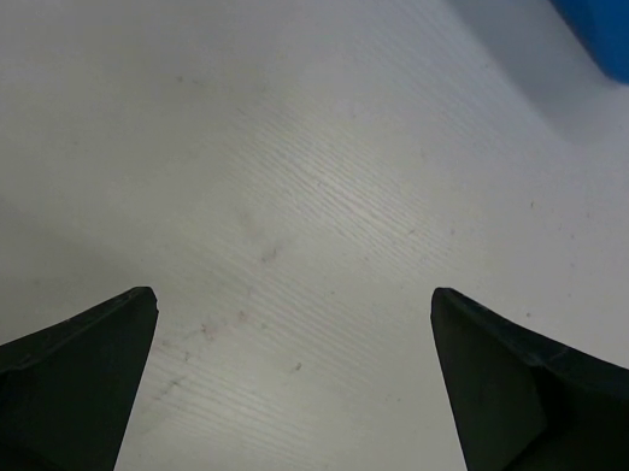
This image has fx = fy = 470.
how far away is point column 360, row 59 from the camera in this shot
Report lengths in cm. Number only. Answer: 24.8
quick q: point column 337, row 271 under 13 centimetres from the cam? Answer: no
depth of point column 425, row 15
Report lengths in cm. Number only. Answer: 25.9
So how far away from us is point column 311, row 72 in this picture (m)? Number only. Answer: 0.239
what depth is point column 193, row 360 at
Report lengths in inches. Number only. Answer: 9.1
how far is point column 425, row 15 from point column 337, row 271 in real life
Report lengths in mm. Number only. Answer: 149
